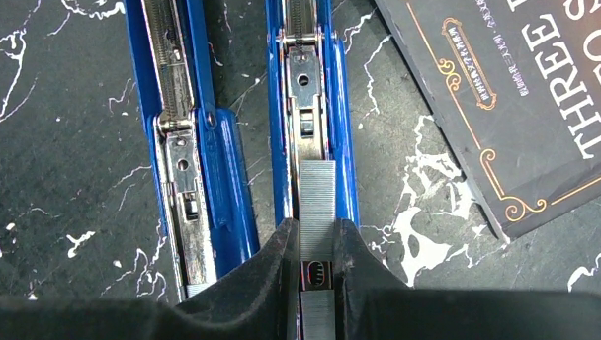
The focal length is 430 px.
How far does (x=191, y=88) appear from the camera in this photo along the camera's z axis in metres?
0.164

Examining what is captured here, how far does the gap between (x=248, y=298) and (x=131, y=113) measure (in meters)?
0.137

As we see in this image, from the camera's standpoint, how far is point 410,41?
0.165 m

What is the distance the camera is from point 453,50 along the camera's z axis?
0.164 m

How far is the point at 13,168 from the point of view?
0.198 m

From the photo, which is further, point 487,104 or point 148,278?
point 148,278

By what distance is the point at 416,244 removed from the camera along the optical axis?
0.591 feet

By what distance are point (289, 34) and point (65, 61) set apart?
103mm

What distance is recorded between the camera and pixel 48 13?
0.193 meters

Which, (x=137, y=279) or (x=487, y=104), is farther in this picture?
(x=137, y=279)

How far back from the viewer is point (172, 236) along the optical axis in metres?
0.163

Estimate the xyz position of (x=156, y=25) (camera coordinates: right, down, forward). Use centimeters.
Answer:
(-5.3, -5.3, 16.4)

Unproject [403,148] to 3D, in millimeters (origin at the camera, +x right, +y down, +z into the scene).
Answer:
(44, -9, 179)

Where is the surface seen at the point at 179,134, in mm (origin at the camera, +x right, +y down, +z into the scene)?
(-44, -13, 162)

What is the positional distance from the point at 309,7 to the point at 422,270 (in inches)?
4.56

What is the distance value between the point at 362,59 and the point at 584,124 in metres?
0.093

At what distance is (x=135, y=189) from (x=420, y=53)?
5.23 inches

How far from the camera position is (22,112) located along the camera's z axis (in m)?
0.197

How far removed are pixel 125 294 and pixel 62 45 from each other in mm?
111

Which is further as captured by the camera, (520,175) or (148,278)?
(148,278)

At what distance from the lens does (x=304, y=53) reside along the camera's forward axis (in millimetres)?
157
